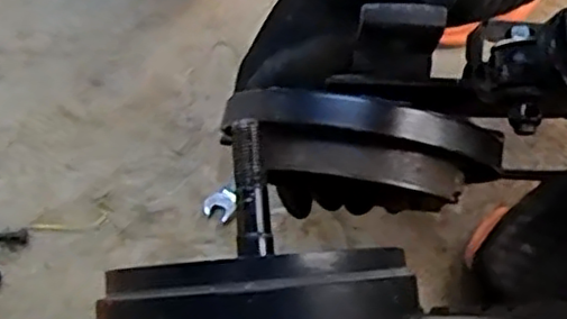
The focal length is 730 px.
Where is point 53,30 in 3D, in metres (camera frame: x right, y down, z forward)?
(-0.182, -0.102, 0.576)

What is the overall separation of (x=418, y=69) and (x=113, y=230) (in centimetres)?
27.1

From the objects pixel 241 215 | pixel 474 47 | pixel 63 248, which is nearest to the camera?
pixel 241 215

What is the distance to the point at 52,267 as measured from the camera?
488 mm

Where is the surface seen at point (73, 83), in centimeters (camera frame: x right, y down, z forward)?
(-16.0, -5.8, 55.5)

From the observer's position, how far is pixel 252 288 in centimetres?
22.7

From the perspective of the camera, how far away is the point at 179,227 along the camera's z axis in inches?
20.10

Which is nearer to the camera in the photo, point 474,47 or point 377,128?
point 377,128

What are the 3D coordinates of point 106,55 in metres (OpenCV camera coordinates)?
(-0.139, -0.081, 0.570)

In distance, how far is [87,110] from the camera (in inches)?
21.63

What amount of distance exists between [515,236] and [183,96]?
0.261 metres

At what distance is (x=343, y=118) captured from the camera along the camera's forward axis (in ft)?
0.966

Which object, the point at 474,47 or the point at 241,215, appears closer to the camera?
the point at 241,215

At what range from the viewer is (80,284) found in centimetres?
48.2

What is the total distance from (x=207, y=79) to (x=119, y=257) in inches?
6.08

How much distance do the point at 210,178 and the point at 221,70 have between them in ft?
0.291

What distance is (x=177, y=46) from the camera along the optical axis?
1.893 ft

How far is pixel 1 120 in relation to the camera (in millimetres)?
536

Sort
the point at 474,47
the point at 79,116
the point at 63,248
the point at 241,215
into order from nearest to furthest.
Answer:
the point at 241,215
the point at 474,47
the point at 63,248
the point at 79,116

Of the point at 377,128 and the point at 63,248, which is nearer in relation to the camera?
the point at 377,128

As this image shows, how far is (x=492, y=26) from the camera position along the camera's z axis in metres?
0.346

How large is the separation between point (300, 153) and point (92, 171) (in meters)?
0.273

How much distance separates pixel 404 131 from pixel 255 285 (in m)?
0.103
